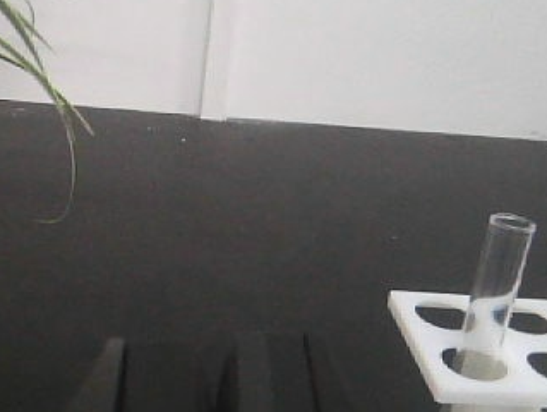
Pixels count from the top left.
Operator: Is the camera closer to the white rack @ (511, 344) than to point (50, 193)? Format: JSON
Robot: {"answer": true}
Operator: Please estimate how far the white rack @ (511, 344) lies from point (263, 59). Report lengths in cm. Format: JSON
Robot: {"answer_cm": 57.5}
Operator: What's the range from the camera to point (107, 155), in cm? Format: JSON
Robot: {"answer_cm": 72.4}
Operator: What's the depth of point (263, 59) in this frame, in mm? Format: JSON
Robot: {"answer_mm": 863}
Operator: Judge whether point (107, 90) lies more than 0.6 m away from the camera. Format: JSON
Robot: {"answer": true}
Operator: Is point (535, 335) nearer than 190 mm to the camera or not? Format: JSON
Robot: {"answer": false}
